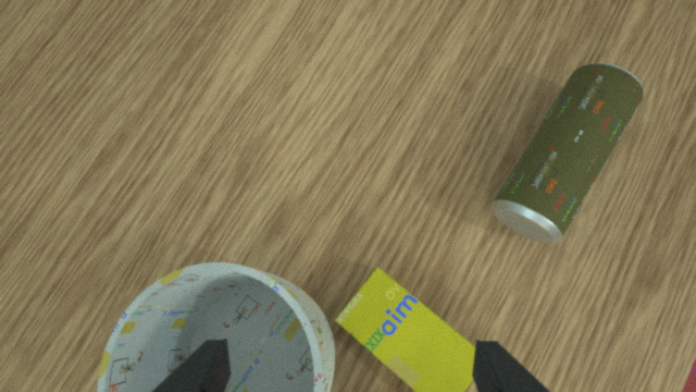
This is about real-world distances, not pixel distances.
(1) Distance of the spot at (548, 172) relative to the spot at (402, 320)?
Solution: 14 centimetres
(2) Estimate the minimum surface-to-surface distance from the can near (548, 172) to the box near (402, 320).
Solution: 9 centimetres
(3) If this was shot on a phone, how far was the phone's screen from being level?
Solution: 15°
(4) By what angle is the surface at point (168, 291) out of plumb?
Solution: 0°
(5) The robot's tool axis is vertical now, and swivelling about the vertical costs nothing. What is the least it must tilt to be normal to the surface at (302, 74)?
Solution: 0°
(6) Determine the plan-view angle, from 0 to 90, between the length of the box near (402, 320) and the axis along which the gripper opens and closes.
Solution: 40°
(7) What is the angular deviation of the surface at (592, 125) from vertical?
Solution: 88°
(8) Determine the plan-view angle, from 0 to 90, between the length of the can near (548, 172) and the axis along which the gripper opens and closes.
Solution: 56°
